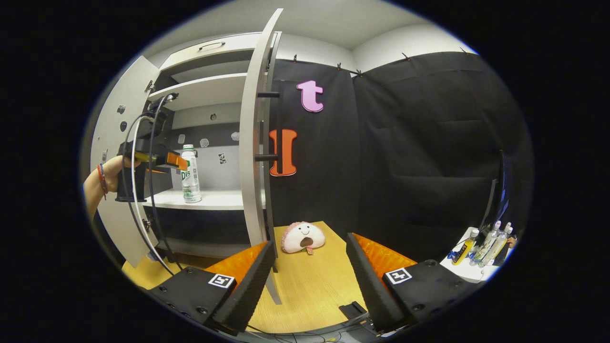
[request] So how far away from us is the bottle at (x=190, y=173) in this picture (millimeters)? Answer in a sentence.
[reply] Measured from the camera, the bottle at (x=190, y=173) is 390 mm away.
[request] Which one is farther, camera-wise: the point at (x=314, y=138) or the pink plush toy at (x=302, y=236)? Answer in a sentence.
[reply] Of the pair the point at (x=314, y=138) and the pink plush toy at (x=302, y=236), the one farther out is the point at (x=314, y=138).
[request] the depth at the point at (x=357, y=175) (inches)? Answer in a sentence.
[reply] The point at (x=357, y=175) lies at roughly 44.8 in from the camera.
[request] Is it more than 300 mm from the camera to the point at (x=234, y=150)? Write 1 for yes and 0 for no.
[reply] 1
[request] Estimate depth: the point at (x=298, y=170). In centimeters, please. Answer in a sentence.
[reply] In this image, the depth of the point at (x=298, y=170) is roughly 100.6 cm.
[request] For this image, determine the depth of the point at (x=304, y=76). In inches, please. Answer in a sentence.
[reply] Looking through the camera, the point at (x=304, y=76) is about 38.4 in away.
